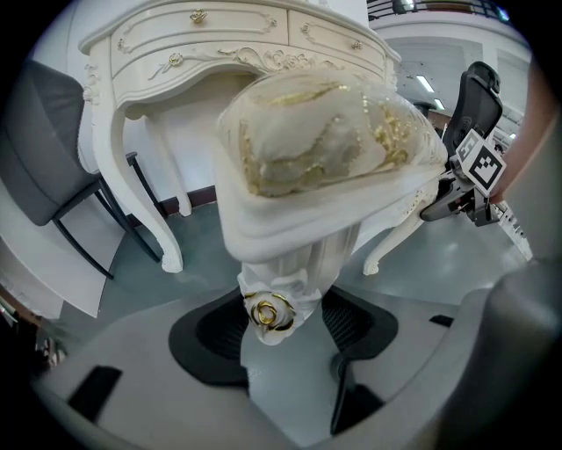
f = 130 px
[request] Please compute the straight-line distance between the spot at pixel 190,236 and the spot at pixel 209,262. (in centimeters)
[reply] about 19.9 centimeters
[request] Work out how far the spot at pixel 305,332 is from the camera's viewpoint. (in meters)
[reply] about 0.291 meters
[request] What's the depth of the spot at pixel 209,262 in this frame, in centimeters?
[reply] about 44.2 centimeters
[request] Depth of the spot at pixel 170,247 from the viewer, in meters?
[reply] about 0.363 meters
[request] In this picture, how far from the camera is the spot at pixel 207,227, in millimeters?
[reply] about 579 millimeters
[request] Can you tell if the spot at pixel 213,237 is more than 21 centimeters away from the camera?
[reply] yep
